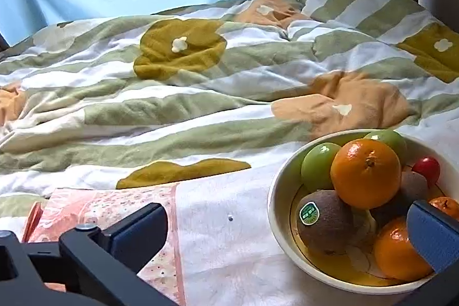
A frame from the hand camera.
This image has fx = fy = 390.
Query: How wide is the large glossy orange at column 366, row 166 where the fingers would close on it (mm)?
Result: 61 millimeters.
Query: Identify the one closer to the camera: the flowered quilt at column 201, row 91 or the red fruit.
Result: The red fruit.
